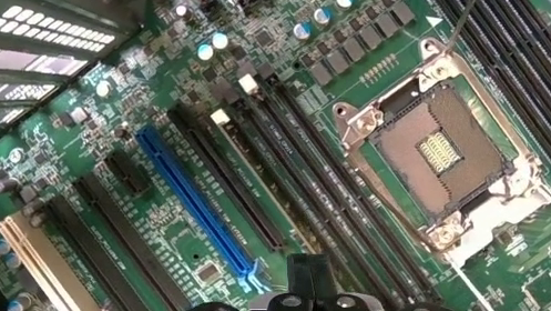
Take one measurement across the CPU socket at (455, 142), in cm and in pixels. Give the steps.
True size ≈ 7.8 cm
Edges: (377, 197), (503, 110)
Size in pixels = √((503 - 377)² + (197 - 110)²) = 153 px
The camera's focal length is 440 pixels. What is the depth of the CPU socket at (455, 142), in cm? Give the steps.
Distance from the camera = focal length · true size / size in pixels = 440 · 7.8 / 153 = 22.4 cm
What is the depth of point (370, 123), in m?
0.22
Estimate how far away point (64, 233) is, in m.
0.22
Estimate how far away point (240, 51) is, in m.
0.23
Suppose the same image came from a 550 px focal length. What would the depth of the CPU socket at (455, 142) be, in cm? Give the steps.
Distance from the camera = focal length · true size / size in pixels = 550 · 7.8 / 153 = 28.0 cm
